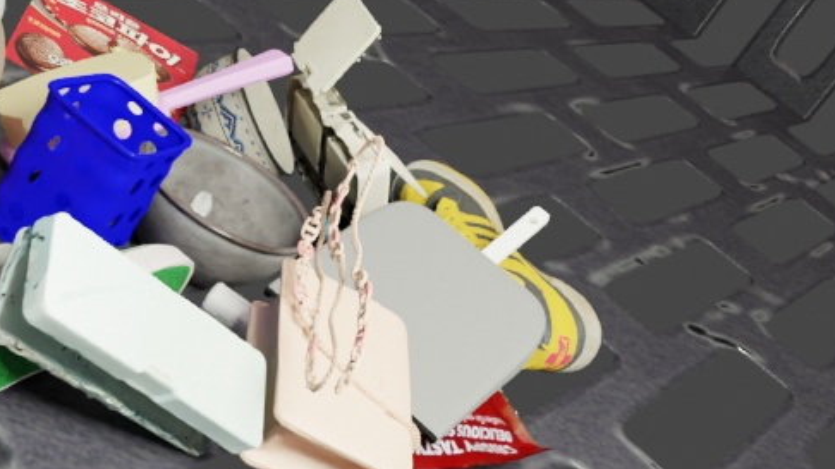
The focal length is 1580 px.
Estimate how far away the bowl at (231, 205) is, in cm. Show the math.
Edges: (164, 178), (291, 257)
True span ≈ 11.0 cm
Apparent span = √((291 - 164)² + (257 - 178)²) = 150 px
Depth = focal length · true span / apparent span = 1580 · 11.0 / 150 = 115.9 cm
